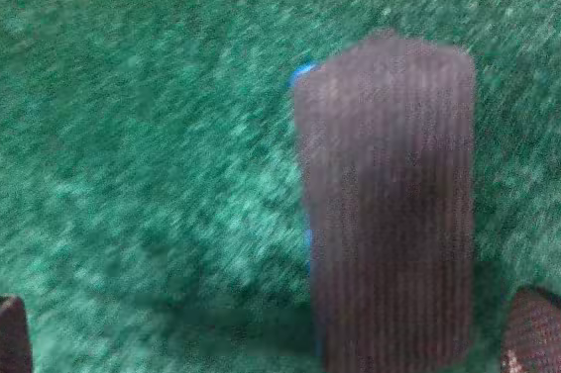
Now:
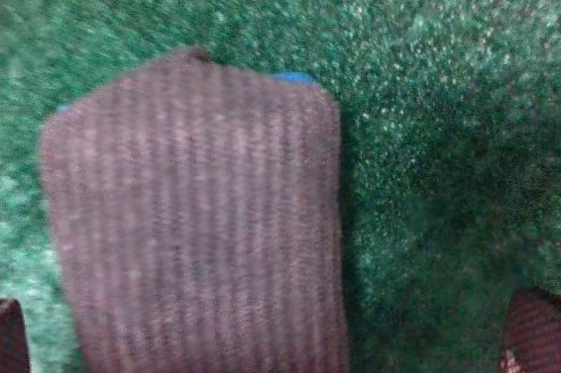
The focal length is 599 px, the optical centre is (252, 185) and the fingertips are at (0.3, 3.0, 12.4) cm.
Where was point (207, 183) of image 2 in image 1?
[403, 110]
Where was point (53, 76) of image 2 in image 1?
[278, 54]
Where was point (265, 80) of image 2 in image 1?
[433, 47]
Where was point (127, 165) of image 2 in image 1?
[356, 101]
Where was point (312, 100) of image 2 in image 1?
[461, 57]
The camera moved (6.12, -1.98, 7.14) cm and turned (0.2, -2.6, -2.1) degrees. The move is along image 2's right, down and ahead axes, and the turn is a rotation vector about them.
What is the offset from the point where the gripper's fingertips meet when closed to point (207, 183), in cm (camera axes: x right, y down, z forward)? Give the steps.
In image 1: (403, 110)
Lens distortion: small
With the camera's turn undone = (403, 110) rotated by (-0.2, 2.6, 2.1) degrees = (435, 117)
Disparity in x = 435 − 207 = 228 px
Pixels from centre = 435 − 252 = 183 px
Depth = (focal length × move right − pixels from centre × move ahead) ÷ disparity = (599 × 6.12 − 183 × 7.14) ÷ 228 = (3665.88 − 1306.62) ÷ 228 = 2359.26 ÷ 228 = 10.3 cm
Right of the camera = (x − centre x) × depth ÷ focal length = (207 − 252) × 10.3 ÷ 599 = -0.8 cm
Down from the camera = (y − centre y) × depth ÷ focal length = (183 − 185) × 10.3 ÷ 599 = 0.0 cm
Offset = (right, down, depth) − fingertips = (-0.8, 0.0, 10.3) − (0.3, 3.0, 12.4) = (-1.1, -3.0, -2.1) cm
Between the fingers? no
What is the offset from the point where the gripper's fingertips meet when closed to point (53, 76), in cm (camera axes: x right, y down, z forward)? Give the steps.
In image 1: (278, 54)
Lens distortion: small
With the camera's turn undone = (278, 54) rotated by (-0.2, 2.6, 2.1) degrees = (310, 57)
Disparity in x = 310 − 53 = 257 px
Pixels from centre = 310 − 252 = 58 px
Depth = (focal length × move right − pixels from centre × move ahead) ÷ disparity = (599 × 6.12 − 58 × 7.14) ÷ 257 = (3665.88 − 414.12) ÷ 257 = 3251.76 ÷ 257 = 12.7 cm
Right of the camera = (x − centre x) × depth ÷ focal length = (53 − 252) × 12.7 ÷ 599 = -4.2 cm
Down from the camera = (y − centre y) × depth ÷ focal length = (76 − 185) × 12.7 ÷ 599 = -2.3 cm
Offset = (right, down, depth) − fingertips = (-4.2, -2.3, 12.7) − (0.3, 3.0, 12.4) = (-4.5, -5.3, 0.3) cm
Between the fingers? no
